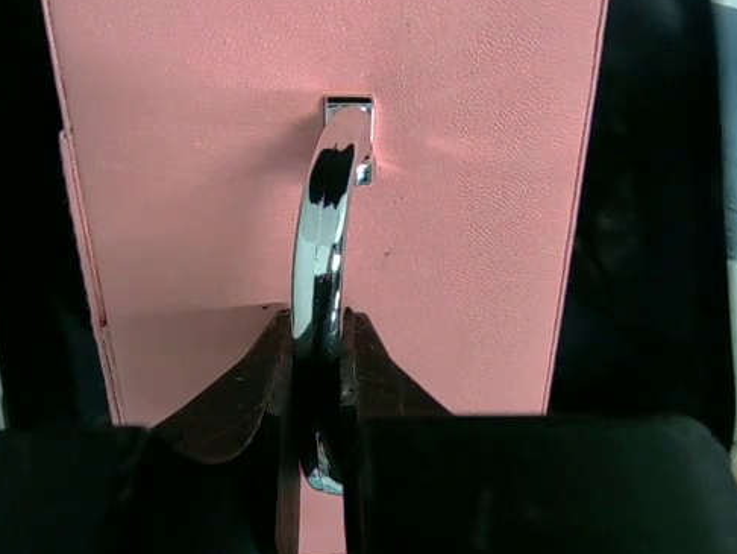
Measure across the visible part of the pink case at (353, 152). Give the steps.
True span ≈ 12.6 cm
Edges: (64, 152), (583, 152)
Span in the image = 583 - 64 = 519 px
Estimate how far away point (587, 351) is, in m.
0.45
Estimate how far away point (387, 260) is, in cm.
15.0
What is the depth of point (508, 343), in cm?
16.3
